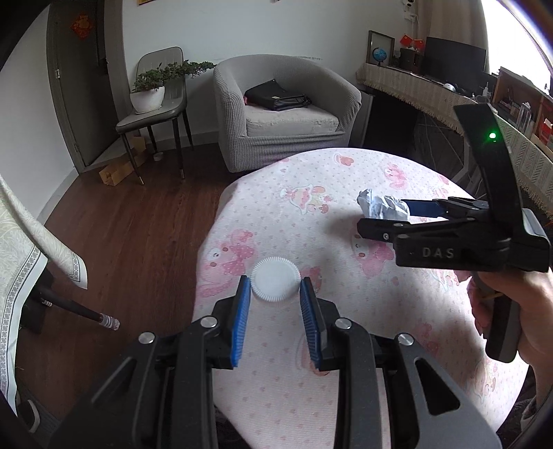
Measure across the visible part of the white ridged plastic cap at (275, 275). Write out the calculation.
Real size ≈ 2.9 cm
Edges: (275, 256), (275, 302)
Apparent size = 302 − 256 = 46 px
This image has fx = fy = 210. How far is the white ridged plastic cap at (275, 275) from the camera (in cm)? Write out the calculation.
Distance = focal length × real size / apparent size = 210 × 2.9 / 46 = 13.2 cm
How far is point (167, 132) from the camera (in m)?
1.371
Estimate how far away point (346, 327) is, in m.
0.071
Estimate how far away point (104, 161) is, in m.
1.476
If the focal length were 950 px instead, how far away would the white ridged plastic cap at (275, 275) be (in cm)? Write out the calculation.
Distance = focal length × real size / apparent size = 950 × 2.9 / 46 = 59.9 cm
